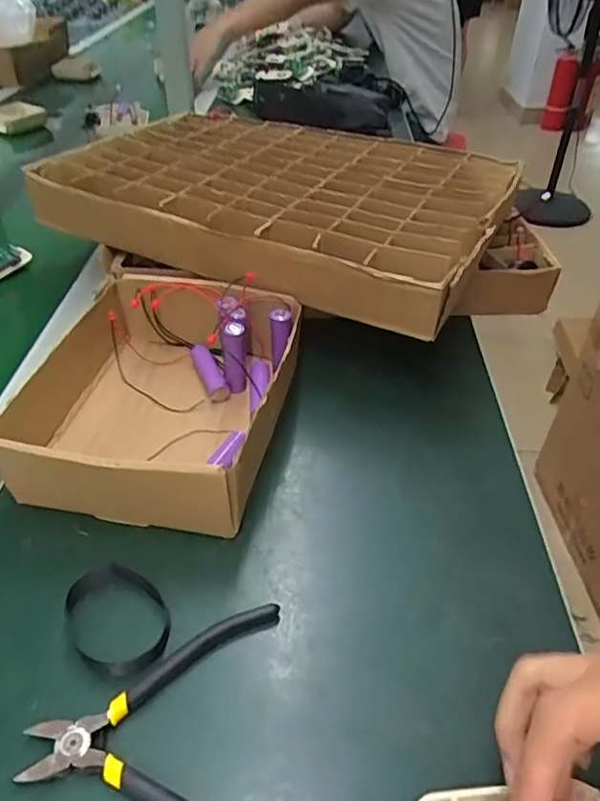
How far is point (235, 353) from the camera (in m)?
0.502
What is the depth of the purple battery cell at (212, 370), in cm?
53.2
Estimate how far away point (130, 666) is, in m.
0.347
